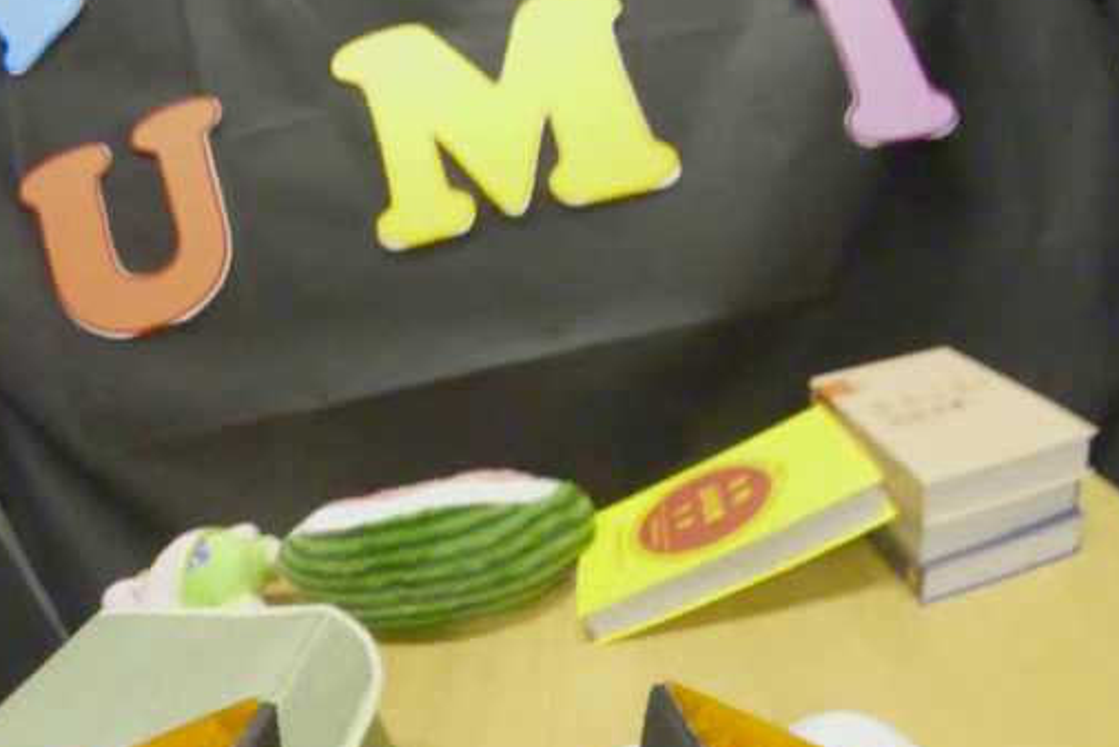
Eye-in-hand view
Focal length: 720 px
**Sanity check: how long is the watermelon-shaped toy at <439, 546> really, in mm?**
Around 287 mm long.

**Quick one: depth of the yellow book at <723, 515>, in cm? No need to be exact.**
That's 57 cm.

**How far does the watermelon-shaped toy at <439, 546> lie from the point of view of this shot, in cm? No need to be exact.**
Its depth is about 60 cm.

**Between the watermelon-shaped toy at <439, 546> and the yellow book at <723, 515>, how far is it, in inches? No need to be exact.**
My estimate is 10 in.

